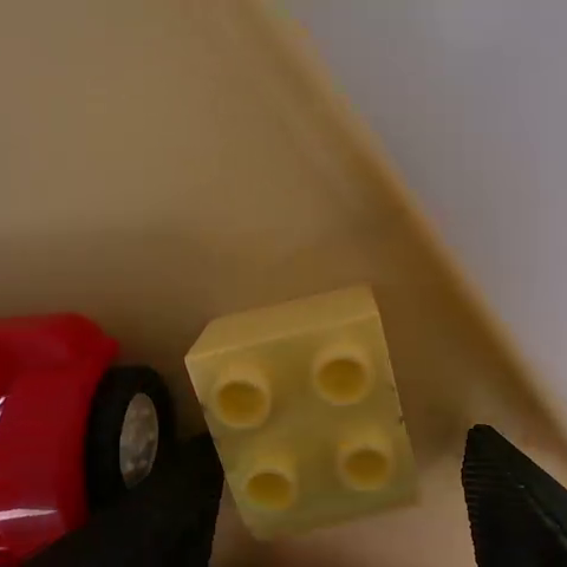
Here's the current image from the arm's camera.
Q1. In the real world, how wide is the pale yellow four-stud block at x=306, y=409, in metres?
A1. 0.031 metres

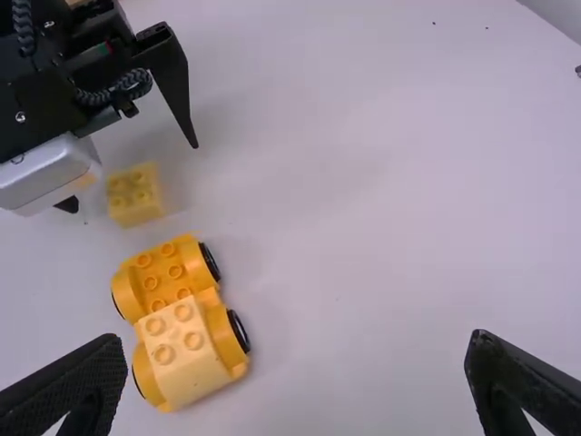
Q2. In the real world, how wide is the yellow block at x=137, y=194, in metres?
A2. 0.036 metres

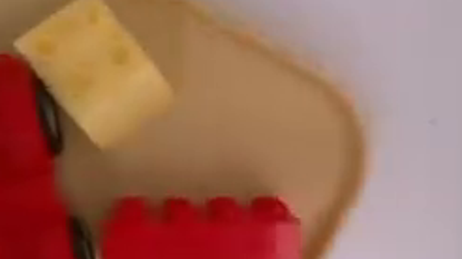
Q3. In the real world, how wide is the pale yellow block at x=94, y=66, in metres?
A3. 0.033 metres

